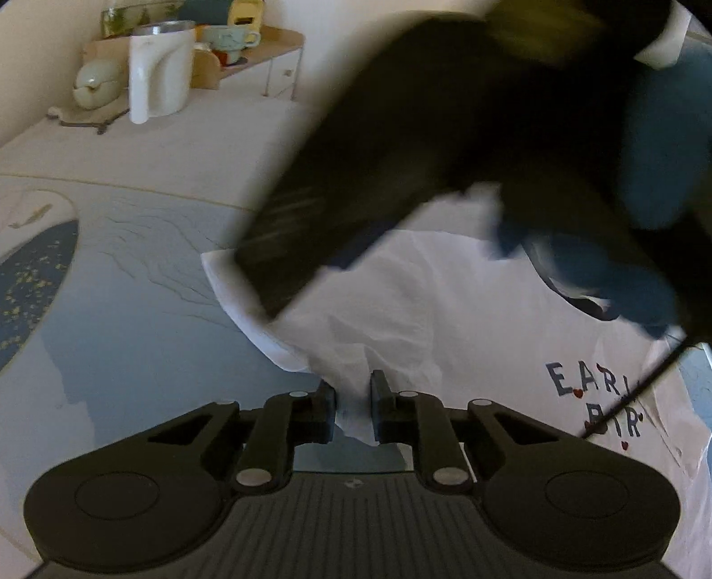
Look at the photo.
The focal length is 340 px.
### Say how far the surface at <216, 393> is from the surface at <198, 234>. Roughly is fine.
around 4 inches

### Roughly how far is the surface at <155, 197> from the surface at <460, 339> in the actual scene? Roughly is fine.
around 10 inches

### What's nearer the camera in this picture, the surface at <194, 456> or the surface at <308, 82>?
the surface at <194, 456>

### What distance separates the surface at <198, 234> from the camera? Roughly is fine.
around 8 inches

